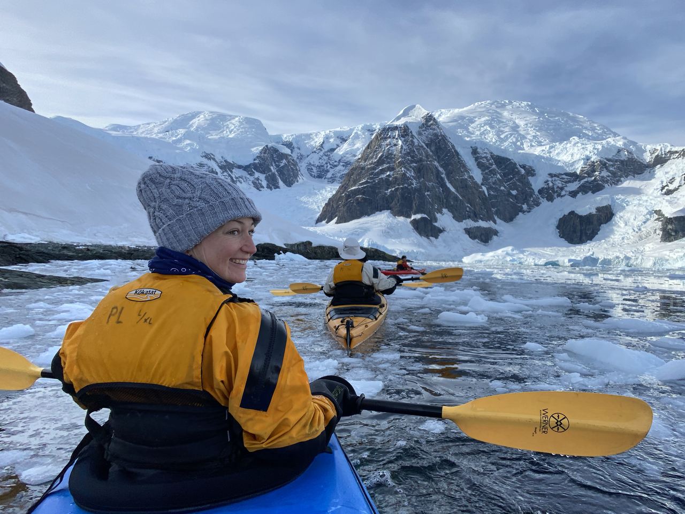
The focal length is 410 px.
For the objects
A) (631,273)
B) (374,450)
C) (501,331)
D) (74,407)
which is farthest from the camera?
(631,273)

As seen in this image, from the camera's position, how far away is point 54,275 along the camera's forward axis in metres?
12.5

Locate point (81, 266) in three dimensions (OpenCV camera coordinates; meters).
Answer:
(-10.69, 0.41, 16.83)

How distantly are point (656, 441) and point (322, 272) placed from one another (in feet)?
60.8

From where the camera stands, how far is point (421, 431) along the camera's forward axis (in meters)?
3.17

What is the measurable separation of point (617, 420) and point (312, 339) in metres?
4.53

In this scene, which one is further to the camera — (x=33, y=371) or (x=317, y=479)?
(x=33, y=371)

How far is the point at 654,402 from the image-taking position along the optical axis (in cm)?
375

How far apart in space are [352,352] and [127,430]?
14.1 ft

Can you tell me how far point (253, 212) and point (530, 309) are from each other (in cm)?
961

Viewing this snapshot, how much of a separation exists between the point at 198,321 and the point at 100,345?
33 cm

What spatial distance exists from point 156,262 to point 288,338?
57 centimetres

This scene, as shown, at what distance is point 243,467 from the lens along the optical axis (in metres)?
1.50

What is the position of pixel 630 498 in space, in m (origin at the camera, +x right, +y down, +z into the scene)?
(1.63, 1.37, 2.33)

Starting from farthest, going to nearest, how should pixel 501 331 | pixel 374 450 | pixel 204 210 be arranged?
pixel 501 331 > pixel 374 450 > pixel 204 210

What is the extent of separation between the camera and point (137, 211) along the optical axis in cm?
3067

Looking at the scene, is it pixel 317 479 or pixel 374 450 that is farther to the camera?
pixel 374 450

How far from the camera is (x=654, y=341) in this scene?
6.43 metres

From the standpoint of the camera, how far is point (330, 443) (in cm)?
202

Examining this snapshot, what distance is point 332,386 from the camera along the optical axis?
2211 millimetres

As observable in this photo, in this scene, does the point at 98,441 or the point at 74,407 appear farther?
the point at 74,407

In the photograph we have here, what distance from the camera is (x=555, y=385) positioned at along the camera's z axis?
4.29 metres

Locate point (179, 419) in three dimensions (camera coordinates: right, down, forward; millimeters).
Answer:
(-539, 535, 1354)
